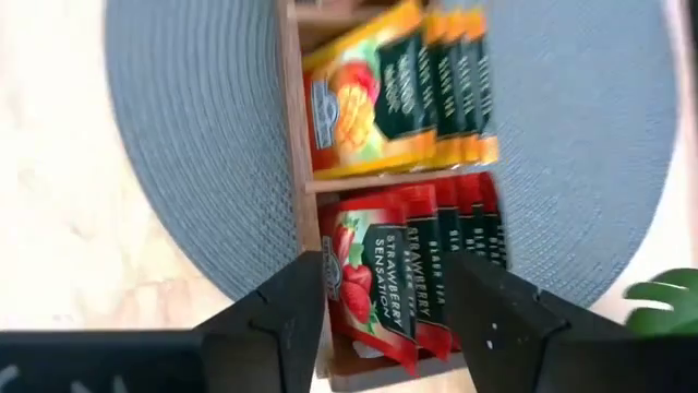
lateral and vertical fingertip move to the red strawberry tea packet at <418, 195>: right: 1.3cm, up: 1.2cm
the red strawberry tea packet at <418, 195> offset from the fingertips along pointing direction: 2.4cm
